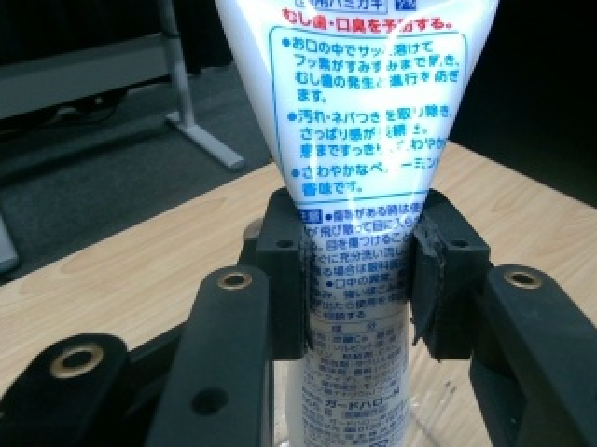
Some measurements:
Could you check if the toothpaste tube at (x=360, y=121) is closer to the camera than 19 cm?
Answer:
Yes
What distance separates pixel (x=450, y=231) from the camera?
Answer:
8.4 cm
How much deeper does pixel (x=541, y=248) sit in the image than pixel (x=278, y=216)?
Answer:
23.0 cm
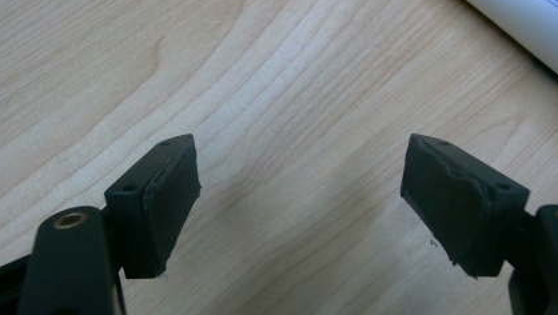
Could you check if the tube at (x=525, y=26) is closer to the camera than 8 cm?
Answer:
No
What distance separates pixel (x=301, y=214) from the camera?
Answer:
11.9 cm
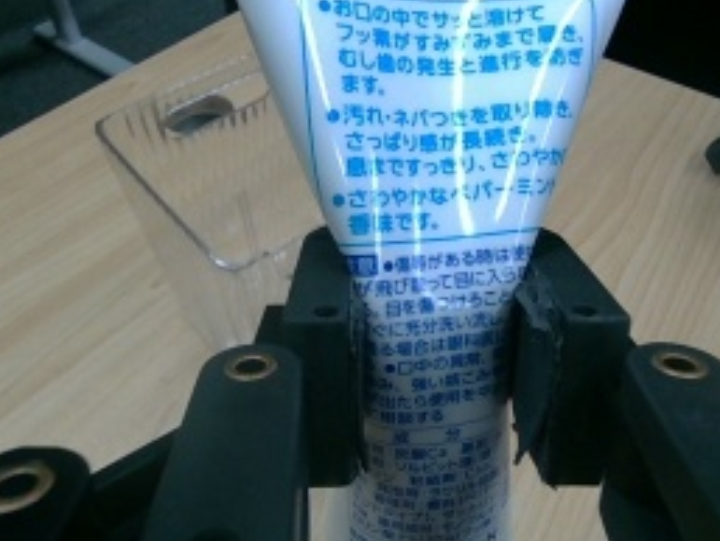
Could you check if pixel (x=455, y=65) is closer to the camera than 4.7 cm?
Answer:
No
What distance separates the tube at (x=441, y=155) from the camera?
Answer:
8.6 cm
